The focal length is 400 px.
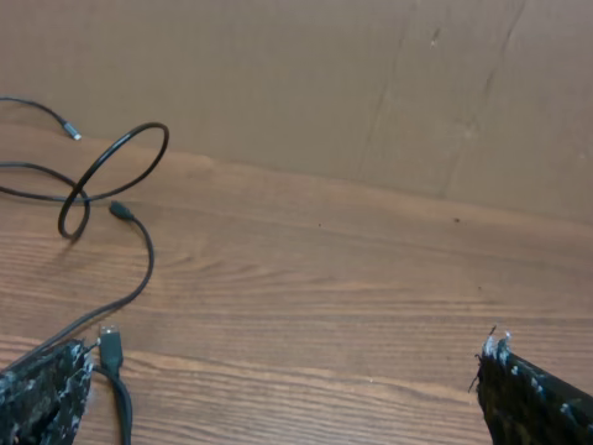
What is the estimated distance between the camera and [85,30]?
1.716 ft

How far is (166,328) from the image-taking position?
0.312m

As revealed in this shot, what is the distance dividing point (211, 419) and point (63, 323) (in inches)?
5.36

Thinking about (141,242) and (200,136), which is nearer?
(141,242)

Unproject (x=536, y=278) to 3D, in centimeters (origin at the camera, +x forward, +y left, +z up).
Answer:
(49.8, -29.7, -7.0)

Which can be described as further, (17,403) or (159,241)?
(159,241)

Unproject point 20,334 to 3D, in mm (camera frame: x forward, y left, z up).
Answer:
(280, 196, -80)

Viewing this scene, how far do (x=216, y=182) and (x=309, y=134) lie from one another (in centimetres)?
16.1

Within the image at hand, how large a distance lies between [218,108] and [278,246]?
25.4 cm

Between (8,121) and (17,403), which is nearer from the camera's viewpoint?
(17,403)

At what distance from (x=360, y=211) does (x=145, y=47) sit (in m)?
0.366

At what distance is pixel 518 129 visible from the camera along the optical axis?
2.002 ft

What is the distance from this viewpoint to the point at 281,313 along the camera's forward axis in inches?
13.91

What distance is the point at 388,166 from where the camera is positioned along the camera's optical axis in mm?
633

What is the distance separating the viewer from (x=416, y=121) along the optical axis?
1.966ft

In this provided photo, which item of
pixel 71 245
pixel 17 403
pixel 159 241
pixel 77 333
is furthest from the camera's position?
pixel 159 241

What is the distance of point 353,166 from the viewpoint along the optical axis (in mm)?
630

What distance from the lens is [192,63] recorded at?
1.800 ft

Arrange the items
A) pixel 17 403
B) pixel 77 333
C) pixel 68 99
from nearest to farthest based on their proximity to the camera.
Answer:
pixel 17 403 → pixel 77 333 → pixel 68 99

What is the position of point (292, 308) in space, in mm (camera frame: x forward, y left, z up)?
(361, 4, -77)

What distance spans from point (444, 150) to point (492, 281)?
0.774ft

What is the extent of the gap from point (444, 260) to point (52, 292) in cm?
41.3

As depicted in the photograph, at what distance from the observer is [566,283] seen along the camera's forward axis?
1.643 feet
